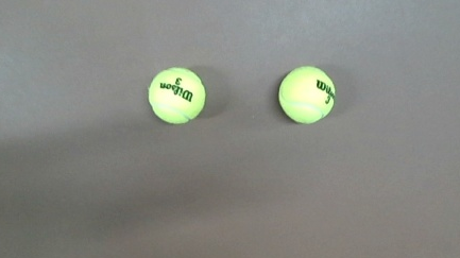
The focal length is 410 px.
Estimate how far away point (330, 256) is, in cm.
59.1
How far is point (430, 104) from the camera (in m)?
0.54
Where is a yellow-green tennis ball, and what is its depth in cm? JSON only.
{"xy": [307, 89], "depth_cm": 47.7}
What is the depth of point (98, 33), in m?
0.52
